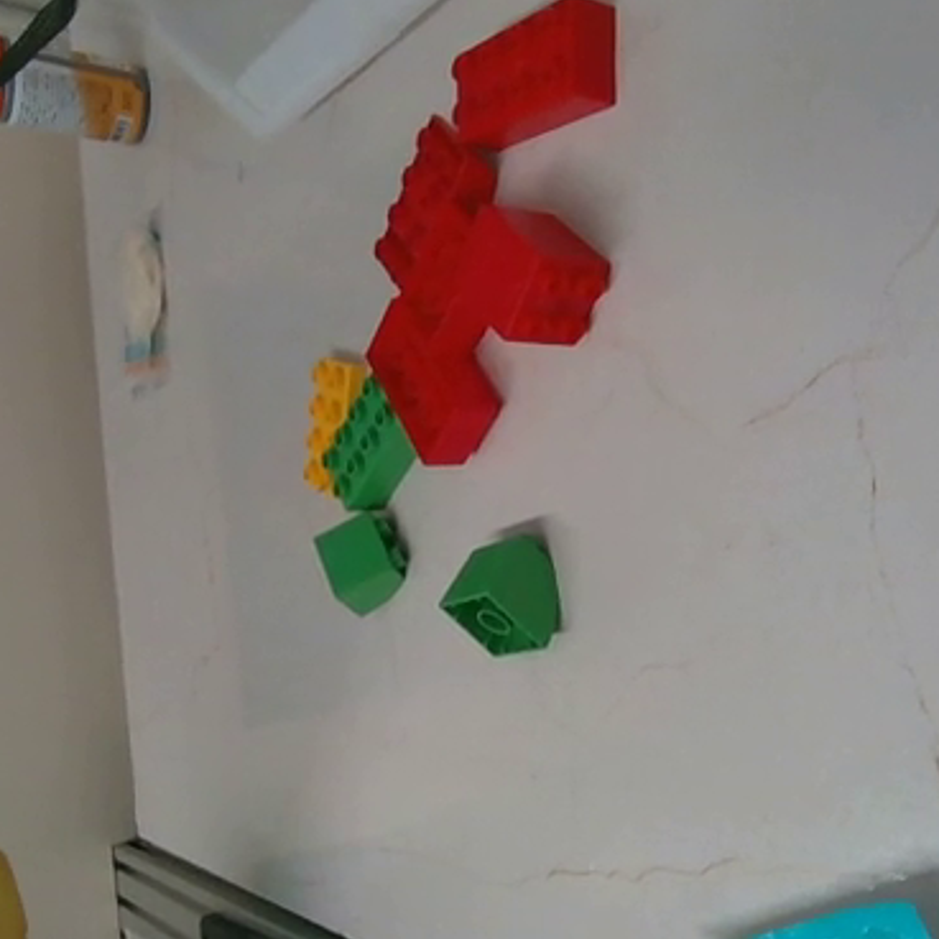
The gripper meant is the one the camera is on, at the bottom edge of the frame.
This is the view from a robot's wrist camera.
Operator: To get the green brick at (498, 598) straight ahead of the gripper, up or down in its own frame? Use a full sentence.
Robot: To aim directly at the green brick at (498, 598), the end effector must shift, in its own frame, down.
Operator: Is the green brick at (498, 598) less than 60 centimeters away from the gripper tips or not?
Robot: Yes
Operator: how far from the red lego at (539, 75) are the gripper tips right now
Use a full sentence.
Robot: The gap between the jaw tips and the red lego at (539, 75) is about 30.0 centimeters.
